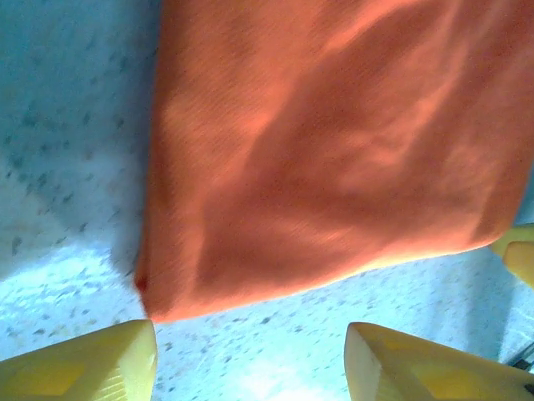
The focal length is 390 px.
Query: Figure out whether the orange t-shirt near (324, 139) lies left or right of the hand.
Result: right
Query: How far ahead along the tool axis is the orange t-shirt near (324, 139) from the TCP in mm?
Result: 63
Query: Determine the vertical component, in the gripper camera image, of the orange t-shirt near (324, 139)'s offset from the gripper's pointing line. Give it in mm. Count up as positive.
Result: 30
